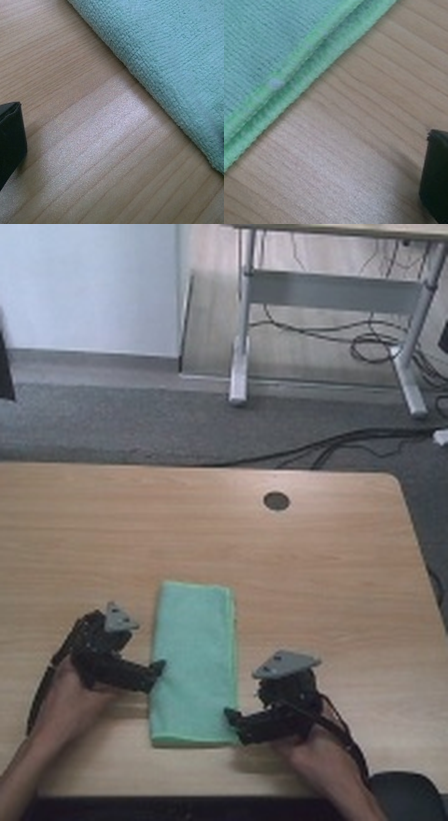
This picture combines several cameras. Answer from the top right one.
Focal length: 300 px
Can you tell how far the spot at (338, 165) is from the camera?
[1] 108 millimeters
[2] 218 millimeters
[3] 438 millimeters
1
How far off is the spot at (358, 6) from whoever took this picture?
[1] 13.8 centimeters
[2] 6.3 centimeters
1
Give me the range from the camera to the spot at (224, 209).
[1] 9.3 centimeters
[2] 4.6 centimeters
1
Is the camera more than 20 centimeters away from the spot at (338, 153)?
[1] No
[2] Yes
1
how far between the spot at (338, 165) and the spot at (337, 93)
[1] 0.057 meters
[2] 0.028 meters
2
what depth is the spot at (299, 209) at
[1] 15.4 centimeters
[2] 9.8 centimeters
2
